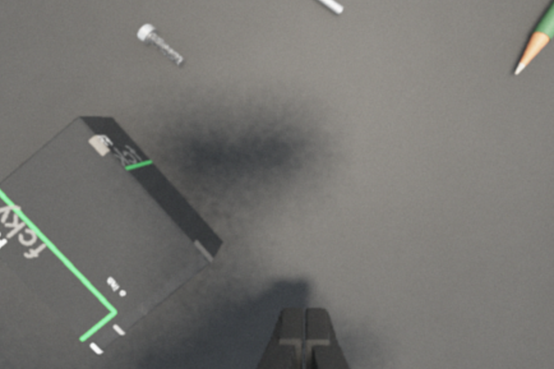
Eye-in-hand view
<question>Do I correct left or right to get aligned with the box at (95, 230)?
[a] right
[b] left</question>
<answer>[b]</answer>
<question>How far is it from the fingertips to the bolt?
[a] 89 millimeters
[b] 63 millimeters
[c] 181 millimeters
[d] 127 millimeters</question>
<answer>[d]</answer>
<question>What distance is the point at (433, 82) from the camera at?
[a] 80 millimeters
[b] 152 millimeters
[c] 22 millimeters
[d] 42 millimeters</question>
<answer>[b]</answer>
